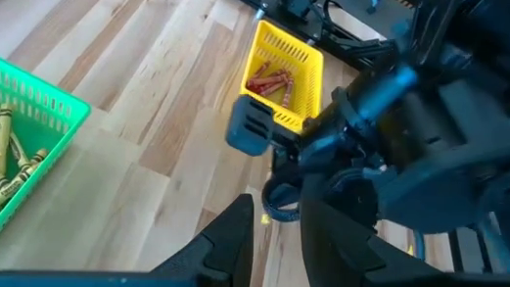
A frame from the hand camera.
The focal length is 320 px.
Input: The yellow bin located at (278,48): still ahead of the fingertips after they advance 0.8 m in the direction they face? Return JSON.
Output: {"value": false}
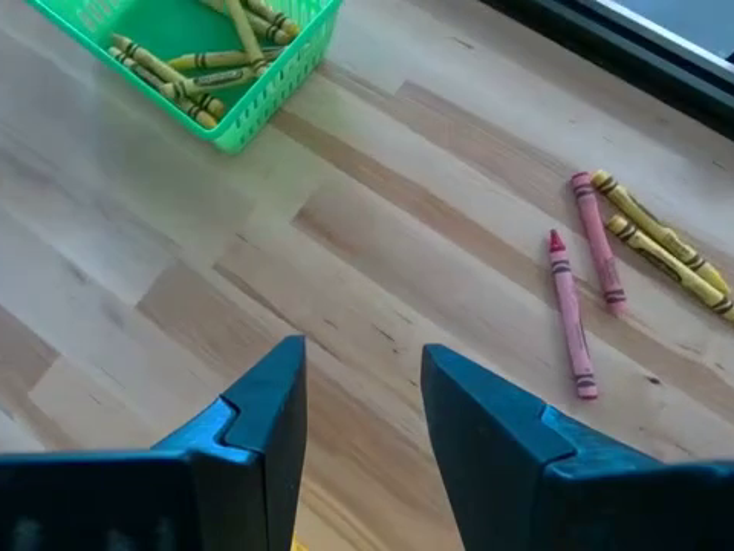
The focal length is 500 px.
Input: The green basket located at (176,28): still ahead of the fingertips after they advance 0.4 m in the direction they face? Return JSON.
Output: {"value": false}
